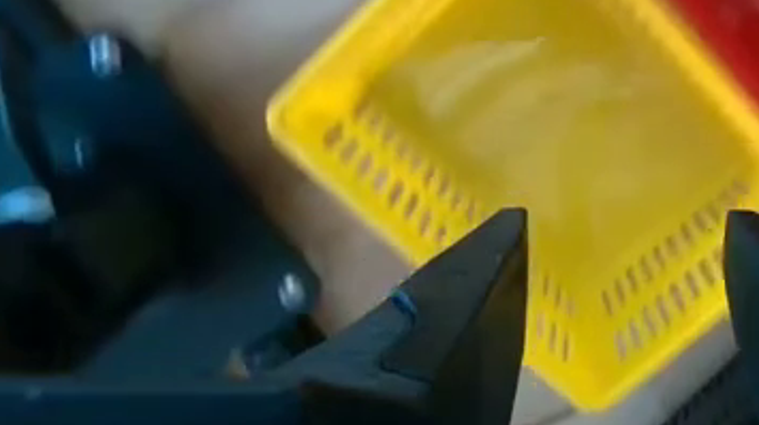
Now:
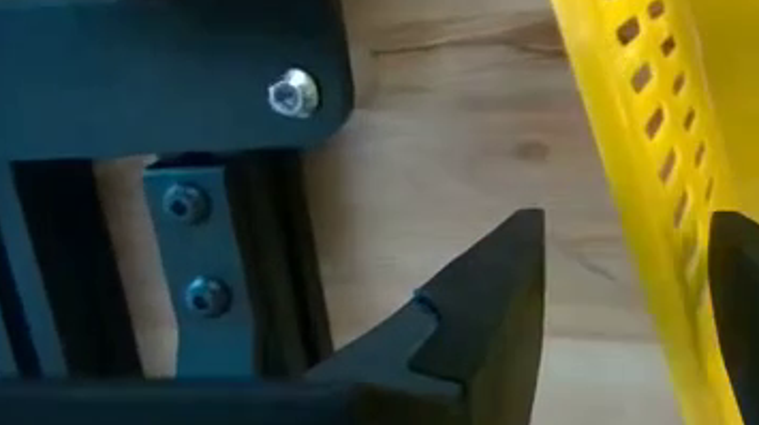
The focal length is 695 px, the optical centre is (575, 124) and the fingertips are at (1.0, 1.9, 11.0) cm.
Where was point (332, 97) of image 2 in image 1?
[310, 285]
